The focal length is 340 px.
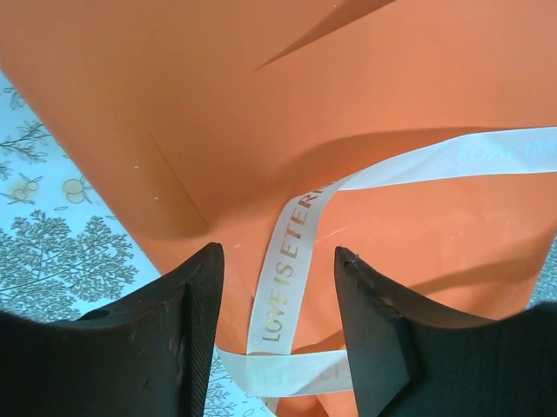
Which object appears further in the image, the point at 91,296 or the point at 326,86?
the point at 91,296

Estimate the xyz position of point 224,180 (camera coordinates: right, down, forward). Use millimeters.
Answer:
(-23, -13, 157)

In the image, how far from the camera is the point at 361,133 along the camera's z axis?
164 mm

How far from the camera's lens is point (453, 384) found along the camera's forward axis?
5.4 cm

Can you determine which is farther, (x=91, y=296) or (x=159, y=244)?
(x=91, y=296)

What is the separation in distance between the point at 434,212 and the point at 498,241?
49mm

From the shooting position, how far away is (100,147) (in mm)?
146

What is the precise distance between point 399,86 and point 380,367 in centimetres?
12.9

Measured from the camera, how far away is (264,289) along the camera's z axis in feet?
0.569

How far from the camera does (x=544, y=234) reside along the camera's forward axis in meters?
0.202

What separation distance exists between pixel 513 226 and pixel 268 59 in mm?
172

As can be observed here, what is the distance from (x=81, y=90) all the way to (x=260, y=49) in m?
0.076

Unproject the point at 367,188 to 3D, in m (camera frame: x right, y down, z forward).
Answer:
(0.047, -0.011, 0.174)

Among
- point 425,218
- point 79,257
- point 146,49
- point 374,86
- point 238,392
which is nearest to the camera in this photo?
point 146,49

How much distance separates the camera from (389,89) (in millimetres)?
160

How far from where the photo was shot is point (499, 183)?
0.191 metres

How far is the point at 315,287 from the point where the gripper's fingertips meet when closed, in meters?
0.044

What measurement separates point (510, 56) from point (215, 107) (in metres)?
0.145

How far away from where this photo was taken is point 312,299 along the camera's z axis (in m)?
0.181

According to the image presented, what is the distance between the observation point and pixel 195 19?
13.8 cm

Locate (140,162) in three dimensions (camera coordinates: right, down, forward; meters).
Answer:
(-0.060, -0.021, 0.151)

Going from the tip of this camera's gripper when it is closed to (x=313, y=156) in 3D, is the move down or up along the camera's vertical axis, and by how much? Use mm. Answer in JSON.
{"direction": "up", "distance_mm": 44}

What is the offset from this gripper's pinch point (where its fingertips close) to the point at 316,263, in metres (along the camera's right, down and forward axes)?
(0.020, 0.010, 0.030)

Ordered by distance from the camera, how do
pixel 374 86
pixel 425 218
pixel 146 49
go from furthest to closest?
1. pixel 425 218
2. pixel 374 86
3. pixel 146 49

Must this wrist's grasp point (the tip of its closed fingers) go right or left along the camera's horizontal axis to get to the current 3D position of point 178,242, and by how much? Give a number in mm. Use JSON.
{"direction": "left", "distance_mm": 48}

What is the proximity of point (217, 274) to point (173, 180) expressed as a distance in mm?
49

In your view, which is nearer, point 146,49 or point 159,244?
point 146,49
